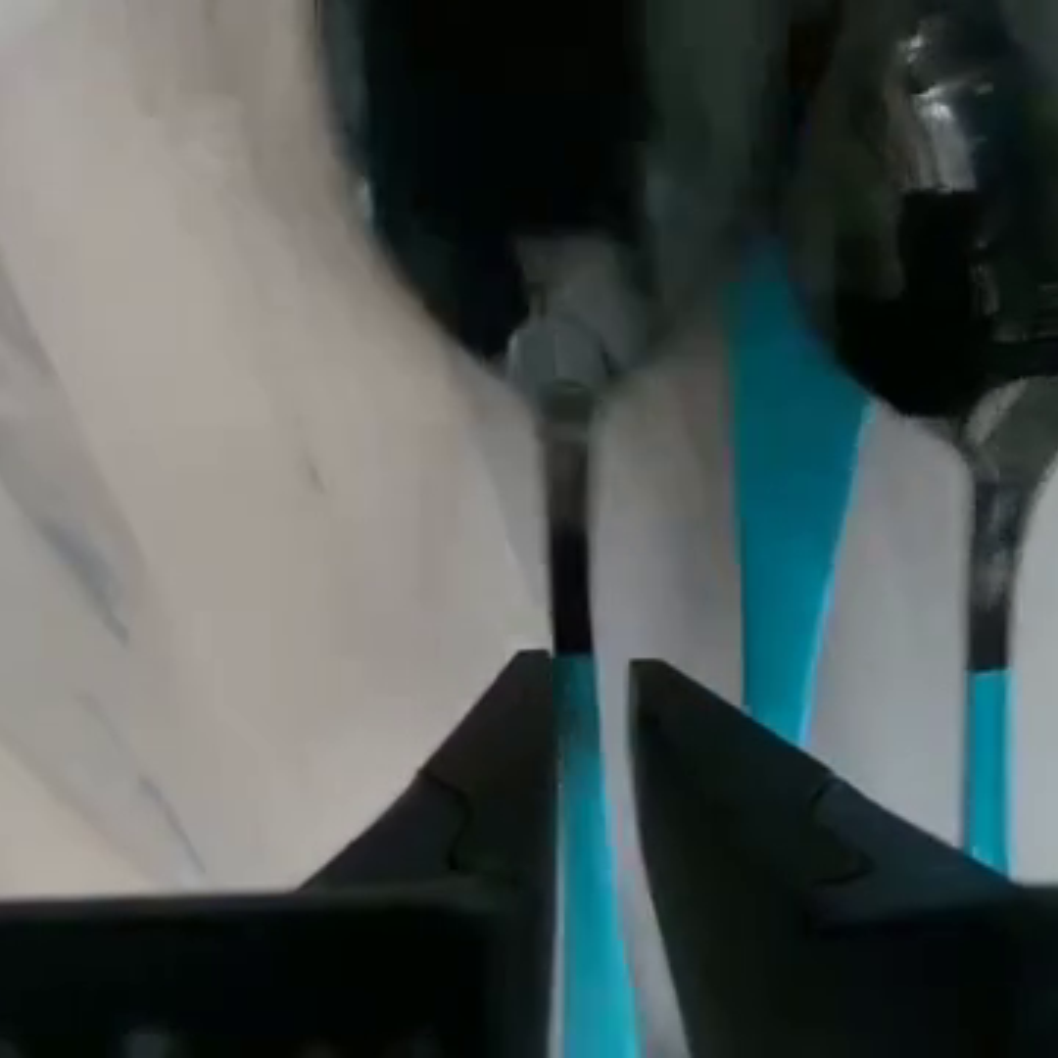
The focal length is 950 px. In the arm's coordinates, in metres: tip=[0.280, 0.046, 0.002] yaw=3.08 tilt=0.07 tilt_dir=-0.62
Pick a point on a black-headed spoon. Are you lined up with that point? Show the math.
Black-headed spoon: pixel (551, 351)
Where the gripper would land: (614, 654)
Gap right in the picture ~ -0.007 m
Gap up in the picture ~ 0.039 m
Picture right, in the arm's axes = (cos(yaw), sin(yaw)) = (cos(3.08), sin(3.08)) = (-0.998, 0.062)
Picture up, in the arm's axes = (-sin(yaw), cos(yaw)) = (-0.062, -0.998)
Move = gap right * picture right + gap up * picture up = -0.007 * (-0.998, 0.062) + 0.039 * (-0.062, -0.998) = (0.005, -0.039) m
Target = tip + move = (0.280, 0.046) + (0.005, -0.039) = (0.285, 0.007) m
Length of the move = sqrt(0.005**2 + (-0.039)**2) = 0.039 m
Lined up (within 0.02 m)? 0.039 >= 0.02, so no
